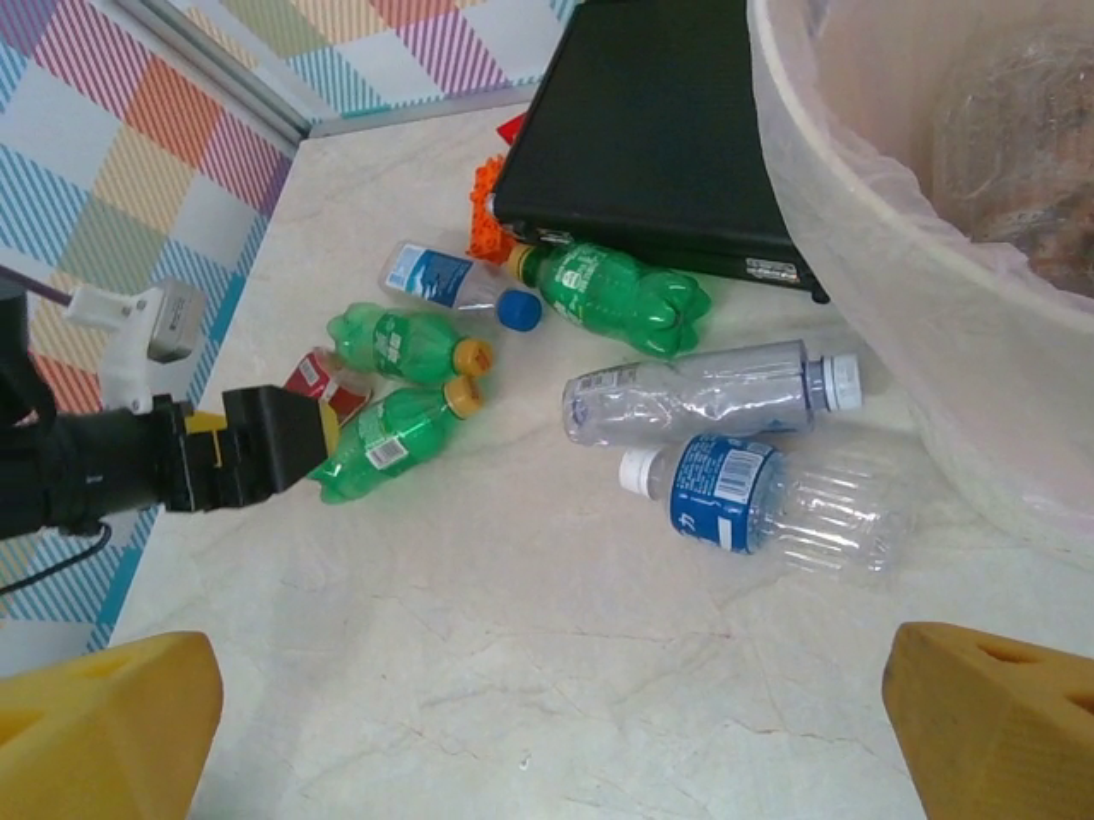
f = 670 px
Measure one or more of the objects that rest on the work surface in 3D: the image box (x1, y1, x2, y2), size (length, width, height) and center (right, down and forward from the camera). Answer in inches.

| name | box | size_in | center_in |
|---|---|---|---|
| clear plastic bottle | [621, 434, 911, 574] | [5.9, 2.6, 2.5] | [4.7, 2.0, 15.2] |
| clear plastic bottle | [562, 342, 863, 448] | [7.0, 1.9, 2.1] | [3.9, -0.1, 16.7] |
| green plastic bottle | [508, 244, 711, 357] | [6.1, 2.1, 2.4] | [1.5, -3.2, 19.1] |
| clear plastic bottle | [381, 243, 544, 333] | [5.8, 1.8, 2.2] | [-2.5, -3.7, 21.8] |
| green plastic bottle | [326, 302, 492, 386] | [6.0, 2.2, 2.4] | [-4.2, -1.9, 22.0] |

